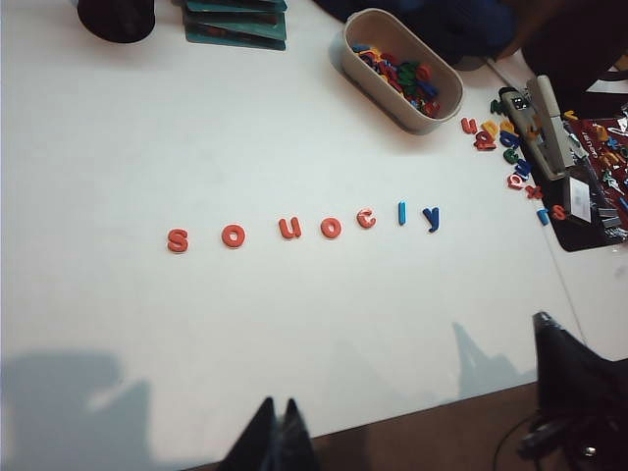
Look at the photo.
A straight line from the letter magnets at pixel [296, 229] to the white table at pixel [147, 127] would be 20 cm long.
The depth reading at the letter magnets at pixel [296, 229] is 51 cm.
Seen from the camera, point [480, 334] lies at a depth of 55 cm.
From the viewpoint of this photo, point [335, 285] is 51 cm away.
